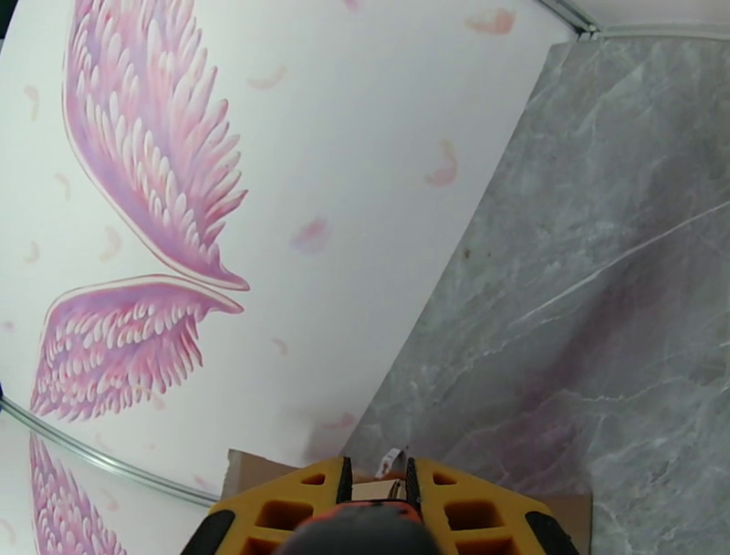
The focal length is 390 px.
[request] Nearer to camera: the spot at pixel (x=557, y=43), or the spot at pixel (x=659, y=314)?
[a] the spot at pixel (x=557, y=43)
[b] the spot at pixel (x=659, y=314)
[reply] b
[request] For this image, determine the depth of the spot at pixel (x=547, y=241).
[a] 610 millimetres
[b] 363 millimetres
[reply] b
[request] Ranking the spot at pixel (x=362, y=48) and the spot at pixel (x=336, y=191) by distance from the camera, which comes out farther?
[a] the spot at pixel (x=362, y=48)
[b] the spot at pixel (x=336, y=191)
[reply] b
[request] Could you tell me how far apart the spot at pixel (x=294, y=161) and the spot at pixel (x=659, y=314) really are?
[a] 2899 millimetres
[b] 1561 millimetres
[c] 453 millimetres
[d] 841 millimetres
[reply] c
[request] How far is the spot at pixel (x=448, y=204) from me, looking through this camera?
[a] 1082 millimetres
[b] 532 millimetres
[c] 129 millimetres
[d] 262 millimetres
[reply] b
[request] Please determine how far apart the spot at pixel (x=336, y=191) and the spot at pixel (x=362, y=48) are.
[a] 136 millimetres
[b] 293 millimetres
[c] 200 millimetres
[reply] c
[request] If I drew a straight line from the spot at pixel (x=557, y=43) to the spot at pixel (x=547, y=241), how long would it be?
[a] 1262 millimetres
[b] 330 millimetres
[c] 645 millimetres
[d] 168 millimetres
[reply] b
